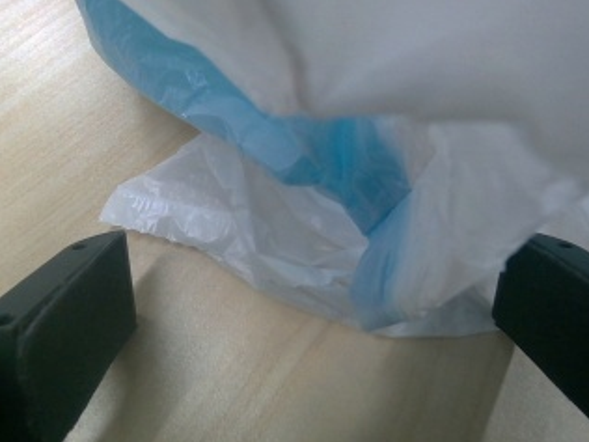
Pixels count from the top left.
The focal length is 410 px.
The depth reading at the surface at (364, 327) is 10cm.
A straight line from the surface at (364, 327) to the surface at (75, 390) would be 6cm long.
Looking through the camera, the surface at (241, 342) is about 10cm away.
